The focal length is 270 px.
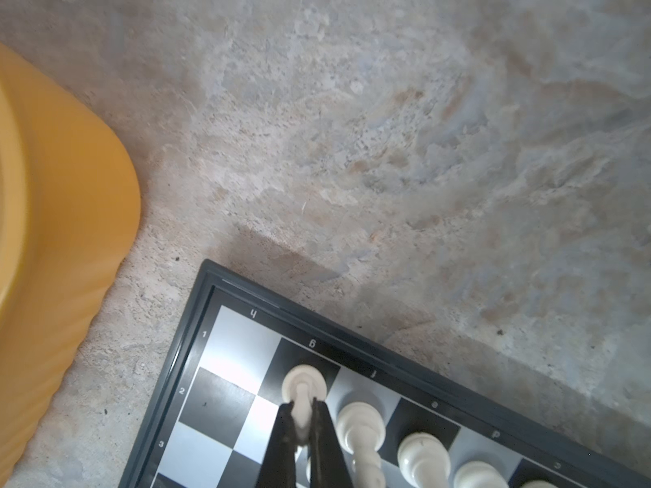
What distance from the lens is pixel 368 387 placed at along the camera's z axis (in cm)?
11.2

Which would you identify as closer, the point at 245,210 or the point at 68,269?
the point at 68,269

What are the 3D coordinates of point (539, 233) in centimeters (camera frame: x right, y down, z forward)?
(9.4, -0.4, 13.0)

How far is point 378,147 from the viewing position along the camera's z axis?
0.418 feet

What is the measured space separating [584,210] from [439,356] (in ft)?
0.28

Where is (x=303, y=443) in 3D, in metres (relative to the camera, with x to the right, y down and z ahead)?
(-0.007, 0.058, 0.080)

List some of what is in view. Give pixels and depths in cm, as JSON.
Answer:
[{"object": "board", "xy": [198, 321], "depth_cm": 10.9}]

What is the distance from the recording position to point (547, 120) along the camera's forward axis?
0.13m

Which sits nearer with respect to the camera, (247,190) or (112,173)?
(112,173)

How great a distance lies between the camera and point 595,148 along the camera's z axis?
0.13 meters

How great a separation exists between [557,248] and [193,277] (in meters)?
0.17

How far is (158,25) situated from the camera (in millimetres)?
124

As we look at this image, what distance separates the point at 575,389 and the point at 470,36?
0.15m

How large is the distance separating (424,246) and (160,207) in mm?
127

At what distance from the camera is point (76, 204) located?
80 mm

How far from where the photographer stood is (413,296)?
131mm

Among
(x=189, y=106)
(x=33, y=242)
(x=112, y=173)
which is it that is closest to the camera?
(x=33, y=242)

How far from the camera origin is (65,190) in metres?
0.07
